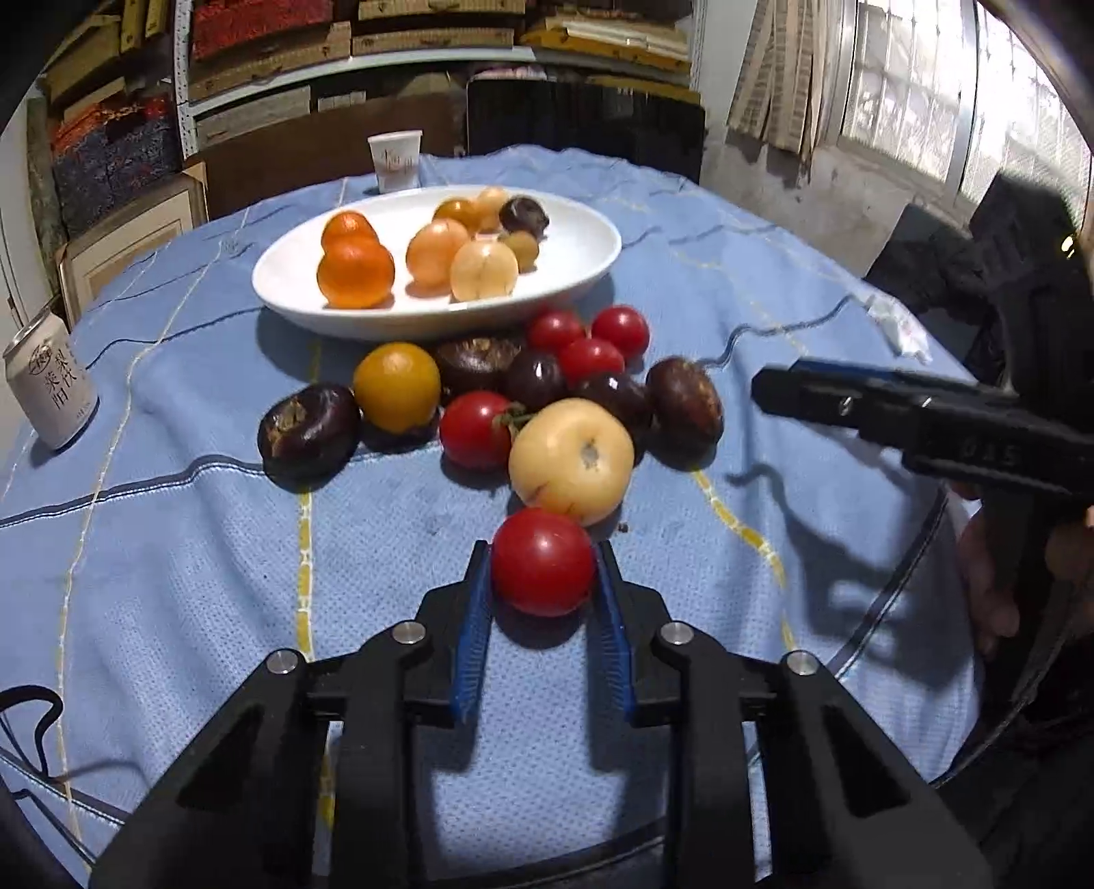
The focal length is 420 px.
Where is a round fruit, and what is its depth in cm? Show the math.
Pixel: (541, 554)
Opposite edges: (526, 612), (557, 515)
Span in pixels = sqrt((557 - 526)**2 + (612 - 515)**2) = 102 px
Actual span ~ 2.8 cm
Depth = focal length * actual span / span in pixels = 420 * 2.8 / 102 = 11.5 cm
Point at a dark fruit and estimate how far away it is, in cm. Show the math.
Pixel: (533, 381)
Opposite edges: (504, 394), (559, 365)
Span in pixels = sqrt((559 - 504)**2 + (394 - 365)**2) = 62 px
Actual span ~ 2.5 cm
Depth = focal length * actual span / span in pixels = 420 * 2.5 / 62 = 16.9 cm
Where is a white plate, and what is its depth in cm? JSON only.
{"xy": [582, 242], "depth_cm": 28.7}
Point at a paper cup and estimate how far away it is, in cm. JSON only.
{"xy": [396, 152], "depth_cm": 41.0}
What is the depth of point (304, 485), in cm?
15.1
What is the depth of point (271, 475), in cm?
15.2
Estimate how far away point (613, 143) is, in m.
1.272
